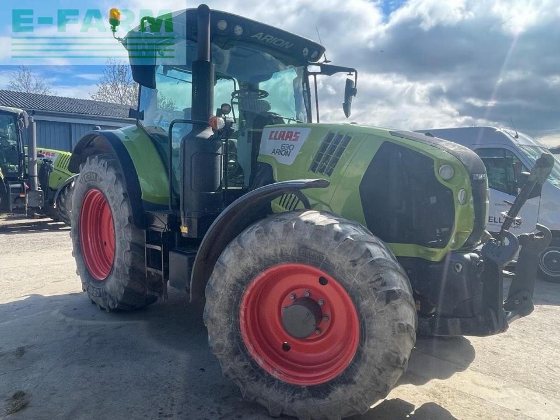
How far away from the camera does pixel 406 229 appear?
129 inches

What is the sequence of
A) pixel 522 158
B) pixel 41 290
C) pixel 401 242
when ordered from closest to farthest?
pixel 401 242, pixel 41 290, pixel 522 158

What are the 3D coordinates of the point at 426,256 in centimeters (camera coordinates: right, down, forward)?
(100, 32, 317)

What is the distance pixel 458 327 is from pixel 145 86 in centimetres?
337

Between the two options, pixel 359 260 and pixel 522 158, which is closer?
pixel 359 260

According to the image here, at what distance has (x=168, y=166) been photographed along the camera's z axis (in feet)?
14.1

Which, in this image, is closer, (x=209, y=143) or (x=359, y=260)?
(x=359, y=260)

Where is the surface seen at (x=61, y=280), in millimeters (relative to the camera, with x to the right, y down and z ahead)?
(-2876, 924, 6105)

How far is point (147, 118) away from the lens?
15.3 ft

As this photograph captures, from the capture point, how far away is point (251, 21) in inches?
155

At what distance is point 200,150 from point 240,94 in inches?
35.8

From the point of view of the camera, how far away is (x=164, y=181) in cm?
432

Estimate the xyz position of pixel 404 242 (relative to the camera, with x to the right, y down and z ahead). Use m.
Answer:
(0.88, 0.23, 3.26)

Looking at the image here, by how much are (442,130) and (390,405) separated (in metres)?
6.86

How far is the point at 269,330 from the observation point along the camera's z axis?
3.08m

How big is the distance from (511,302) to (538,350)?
4.03 feet

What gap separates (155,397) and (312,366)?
42.0 inches

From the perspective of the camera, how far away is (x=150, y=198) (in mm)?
4262

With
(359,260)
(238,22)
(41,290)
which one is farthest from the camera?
(41,290)

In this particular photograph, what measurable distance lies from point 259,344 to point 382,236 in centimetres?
115

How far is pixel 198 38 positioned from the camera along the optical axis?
337cm

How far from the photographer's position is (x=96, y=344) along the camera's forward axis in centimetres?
396

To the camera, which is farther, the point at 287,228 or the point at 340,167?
the point at 340,167
